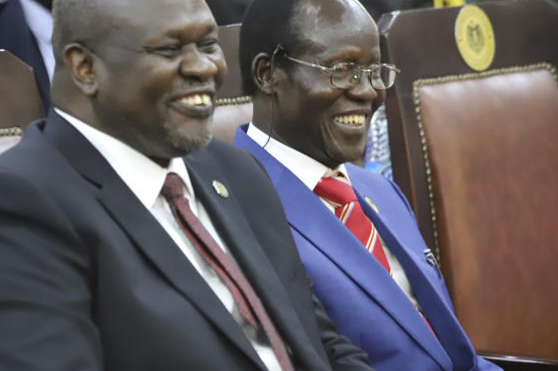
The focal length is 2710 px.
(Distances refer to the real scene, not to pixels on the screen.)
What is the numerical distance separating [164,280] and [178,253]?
0.19 feet

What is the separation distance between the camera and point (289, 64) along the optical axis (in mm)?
3876

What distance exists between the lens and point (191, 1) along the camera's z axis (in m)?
3.18

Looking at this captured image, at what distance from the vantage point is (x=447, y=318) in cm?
377

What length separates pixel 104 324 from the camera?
2904 mm

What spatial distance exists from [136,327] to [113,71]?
1.21ft

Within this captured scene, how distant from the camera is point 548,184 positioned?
478 cm

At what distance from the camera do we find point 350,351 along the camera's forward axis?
11.4 feet

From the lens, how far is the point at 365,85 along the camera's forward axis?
384 cm

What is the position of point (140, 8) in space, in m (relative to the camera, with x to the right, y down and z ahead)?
(-0.16, -0.20, 3.12)

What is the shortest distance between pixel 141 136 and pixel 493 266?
4.94ft

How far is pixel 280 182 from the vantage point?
3.79 meters

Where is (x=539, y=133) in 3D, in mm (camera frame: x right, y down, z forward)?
(459, -91, 4796)

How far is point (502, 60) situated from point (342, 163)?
35.6 inches

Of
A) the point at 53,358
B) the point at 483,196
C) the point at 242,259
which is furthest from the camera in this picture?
the point at 483,196

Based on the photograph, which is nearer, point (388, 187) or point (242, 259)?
point (242, 259)

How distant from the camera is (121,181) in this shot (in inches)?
122

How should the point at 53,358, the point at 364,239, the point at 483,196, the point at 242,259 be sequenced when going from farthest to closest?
the point at 483,196
the point at 364,239
the point at 242,259
the point at 53,358

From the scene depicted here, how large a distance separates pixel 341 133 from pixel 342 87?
0.07 metres

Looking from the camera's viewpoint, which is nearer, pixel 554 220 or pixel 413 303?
pixel 413 303

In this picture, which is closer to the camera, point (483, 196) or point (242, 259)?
point (242, 259)

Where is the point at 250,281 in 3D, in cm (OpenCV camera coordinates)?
(-3, 11, 324)

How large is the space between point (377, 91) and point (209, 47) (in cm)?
70
